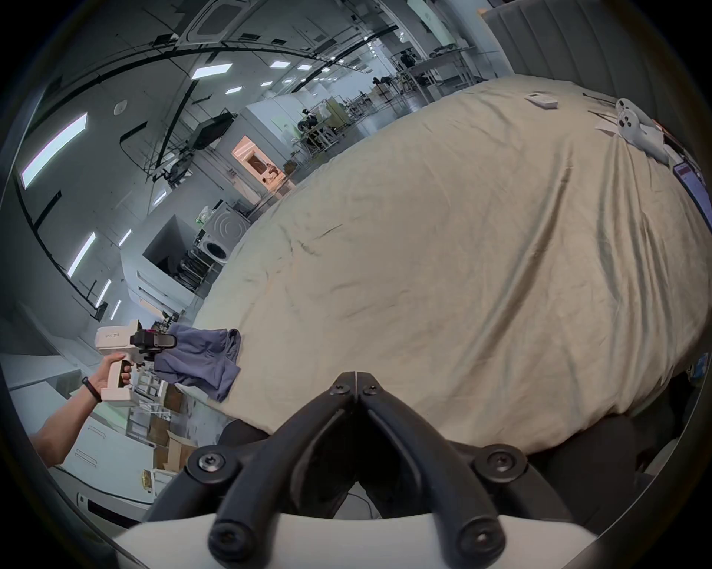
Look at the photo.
Measured from the camera, the point at (471, 235) is 21 cm away.
From the camera's viewpoint, the farther of the point at (462, 218) and the point at (390, 347) is the point at (462, 218).
Seen from the camera, the point at (207, 153) lies at a depth of 532 cm.
From where the picture was taken, the point at (266, 397) is about 26 cm away.
Of the two, the point at (405, 400) and the point at (267, 390), the one nearest the camera is the point at (405, 400).
